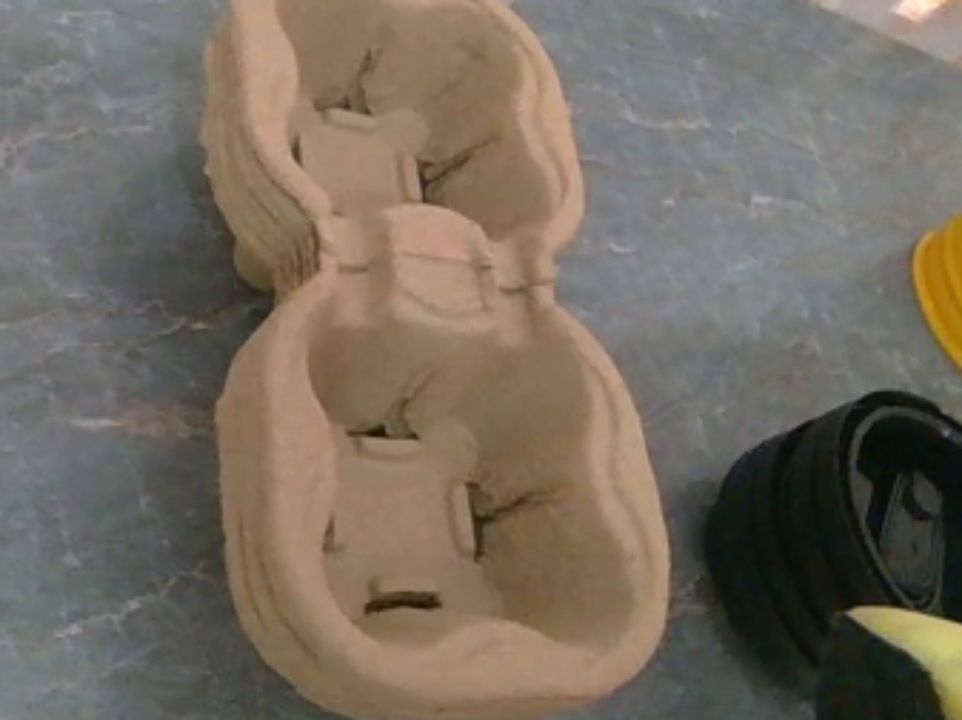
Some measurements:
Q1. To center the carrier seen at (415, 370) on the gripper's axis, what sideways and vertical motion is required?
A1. right 2.2 centimetres / down 8.1 centimetres

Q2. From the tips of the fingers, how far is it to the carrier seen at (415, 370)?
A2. 19.9 centimetres

